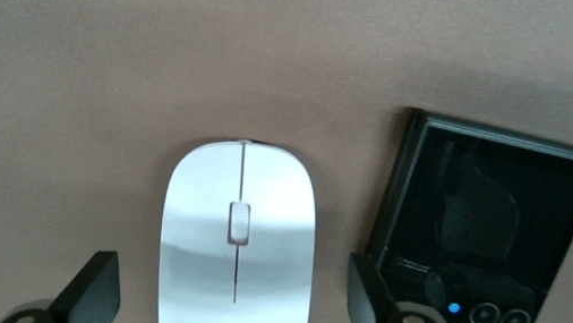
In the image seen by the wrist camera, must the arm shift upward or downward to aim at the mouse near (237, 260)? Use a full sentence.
In this camera frame, the fingers aim at the mouse near (237, 260) once they move up.
